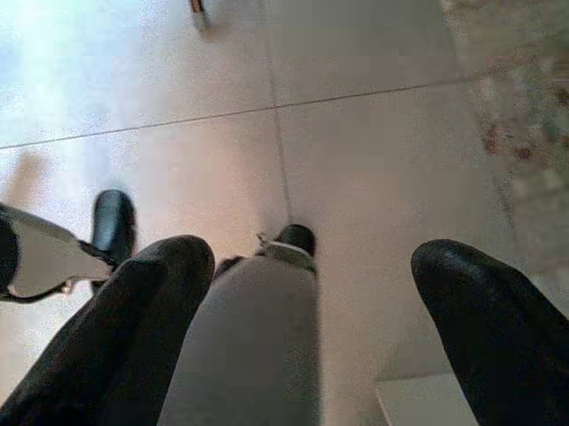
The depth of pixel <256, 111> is 612 mm.
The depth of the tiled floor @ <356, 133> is 606 mm.
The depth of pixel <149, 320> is 68 mm.
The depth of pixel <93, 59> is 625 mm.
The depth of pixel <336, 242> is 614 mm.
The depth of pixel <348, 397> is 609 mm.
